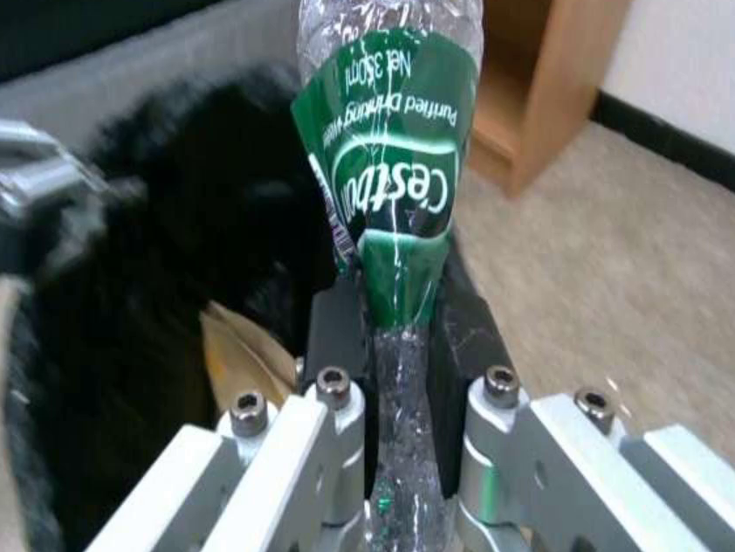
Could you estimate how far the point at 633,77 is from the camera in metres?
0.858

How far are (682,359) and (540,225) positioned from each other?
0.249 meters

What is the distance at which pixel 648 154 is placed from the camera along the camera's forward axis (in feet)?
2.869

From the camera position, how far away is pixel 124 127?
0.268m

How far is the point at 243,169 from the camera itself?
318 mm

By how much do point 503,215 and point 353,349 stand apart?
702 mm

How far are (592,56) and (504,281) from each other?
39.4cm

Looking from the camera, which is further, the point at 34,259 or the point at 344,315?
the point at 34,259

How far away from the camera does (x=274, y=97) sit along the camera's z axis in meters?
0.287

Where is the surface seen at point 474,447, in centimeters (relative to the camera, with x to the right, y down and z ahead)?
(2.2, 2.7, 8.9)

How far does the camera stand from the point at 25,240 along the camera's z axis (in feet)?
0.691

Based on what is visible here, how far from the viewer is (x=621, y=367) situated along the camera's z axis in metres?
0.585

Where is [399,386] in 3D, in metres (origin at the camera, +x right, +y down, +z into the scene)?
(0.008, 0.022, 0.114)

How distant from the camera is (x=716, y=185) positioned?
825 mm

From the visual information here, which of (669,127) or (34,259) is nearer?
(34,259)

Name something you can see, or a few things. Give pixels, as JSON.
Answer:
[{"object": "green label", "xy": [388, 192]}]

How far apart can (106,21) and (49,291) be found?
52.8 centimetres

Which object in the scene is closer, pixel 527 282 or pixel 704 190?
pixel 527 282
